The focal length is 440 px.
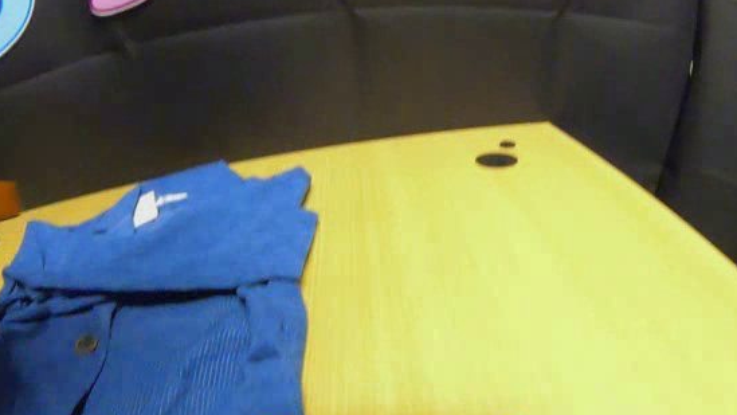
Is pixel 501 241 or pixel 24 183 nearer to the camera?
pixel 501 241

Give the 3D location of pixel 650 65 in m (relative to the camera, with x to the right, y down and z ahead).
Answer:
(0.469, -0.292, 0.574)

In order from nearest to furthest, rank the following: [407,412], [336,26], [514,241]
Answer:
[407,412] → [514,241] → [336,26]

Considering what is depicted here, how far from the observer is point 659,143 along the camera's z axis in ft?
2.225

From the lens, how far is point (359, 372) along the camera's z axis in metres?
0.237

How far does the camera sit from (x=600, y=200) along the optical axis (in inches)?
15.09

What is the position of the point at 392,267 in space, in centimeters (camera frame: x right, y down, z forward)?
(1.9, 5.4, 33.2)

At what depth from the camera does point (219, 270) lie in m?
0.342

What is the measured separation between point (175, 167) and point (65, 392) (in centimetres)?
49.5

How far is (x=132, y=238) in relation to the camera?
425mm

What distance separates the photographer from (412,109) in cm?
62.7

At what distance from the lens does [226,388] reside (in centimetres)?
23.0

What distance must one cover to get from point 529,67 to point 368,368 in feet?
1.809

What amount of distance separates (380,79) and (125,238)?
41.4 cm

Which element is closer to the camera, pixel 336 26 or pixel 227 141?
pixel 336 26

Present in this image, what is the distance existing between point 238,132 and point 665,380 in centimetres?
62.7

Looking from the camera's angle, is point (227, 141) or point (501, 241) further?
point (227, 141)

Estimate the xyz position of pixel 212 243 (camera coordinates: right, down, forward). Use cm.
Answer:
(-15.1, 3.7, 39.4)

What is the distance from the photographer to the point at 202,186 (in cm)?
53.5

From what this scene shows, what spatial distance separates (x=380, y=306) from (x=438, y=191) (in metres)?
0.196

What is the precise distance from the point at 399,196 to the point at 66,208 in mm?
586

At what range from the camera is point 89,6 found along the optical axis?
1.509 ft

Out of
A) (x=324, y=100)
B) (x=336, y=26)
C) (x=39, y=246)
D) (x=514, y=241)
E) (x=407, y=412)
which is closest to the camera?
(x=407, y=412)
